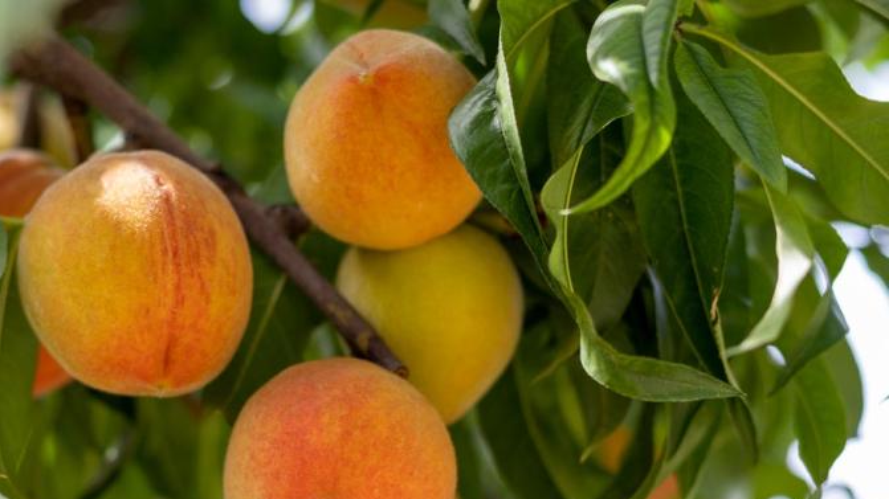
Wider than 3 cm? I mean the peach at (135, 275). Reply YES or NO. YES
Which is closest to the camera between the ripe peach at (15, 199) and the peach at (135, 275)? the peach
